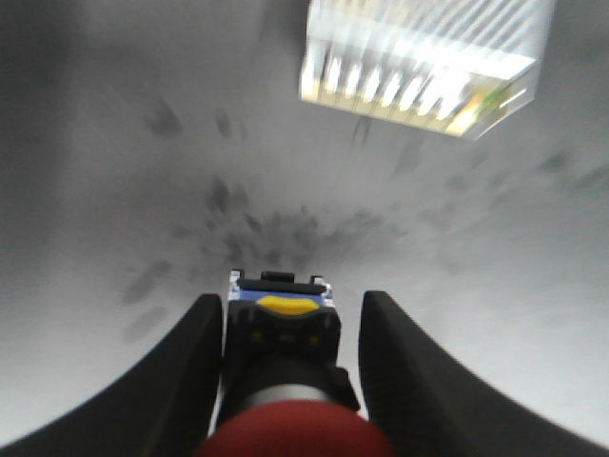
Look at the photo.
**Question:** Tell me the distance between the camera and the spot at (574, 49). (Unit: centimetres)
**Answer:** 25.0 centimeters

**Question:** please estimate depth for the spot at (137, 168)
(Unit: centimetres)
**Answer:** 24.3 centimeters

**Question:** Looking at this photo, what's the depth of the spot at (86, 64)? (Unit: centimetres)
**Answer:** 25.5 centimeters

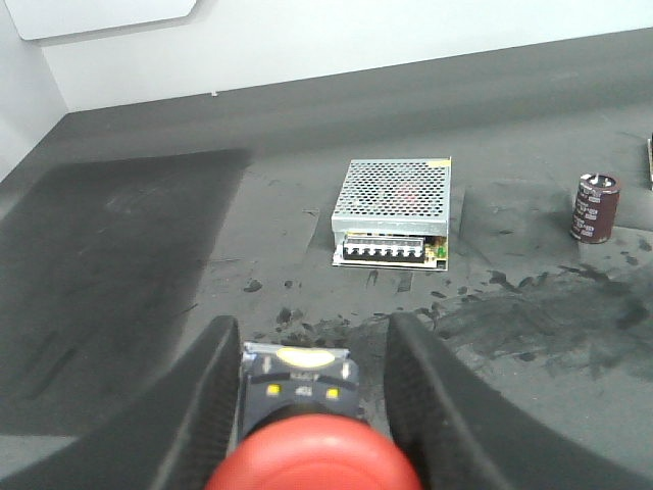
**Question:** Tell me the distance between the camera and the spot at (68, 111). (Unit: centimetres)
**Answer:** 87.7 centimeters

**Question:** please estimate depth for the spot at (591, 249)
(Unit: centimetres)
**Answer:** 41.3 centimeters

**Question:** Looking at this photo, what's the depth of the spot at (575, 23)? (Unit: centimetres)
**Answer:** 83.8 centimeters

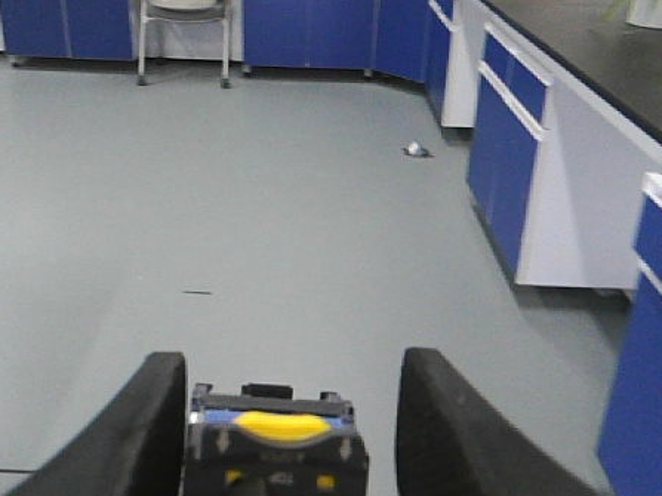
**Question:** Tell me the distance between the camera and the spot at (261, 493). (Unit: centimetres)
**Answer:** 11.1 centimeters

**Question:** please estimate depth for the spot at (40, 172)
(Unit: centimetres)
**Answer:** 296.9 centimeters

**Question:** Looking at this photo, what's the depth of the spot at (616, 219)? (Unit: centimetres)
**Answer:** 206.5 centimeters

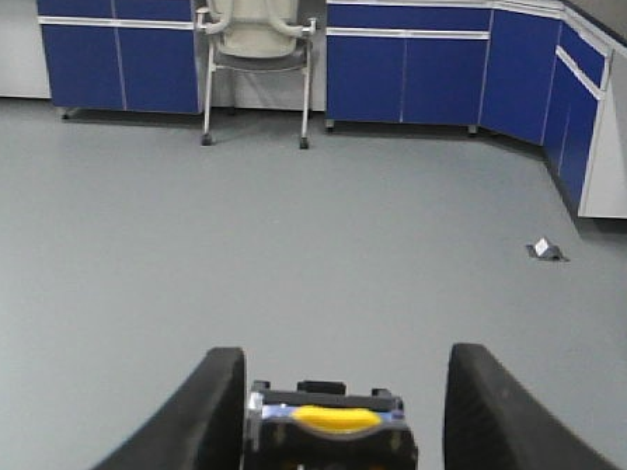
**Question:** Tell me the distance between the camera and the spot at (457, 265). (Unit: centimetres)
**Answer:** 231.5 centimeters

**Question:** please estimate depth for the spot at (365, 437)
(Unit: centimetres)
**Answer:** 10.9 centimeters

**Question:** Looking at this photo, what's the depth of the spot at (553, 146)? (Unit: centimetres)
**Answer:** 297.5 centimeters

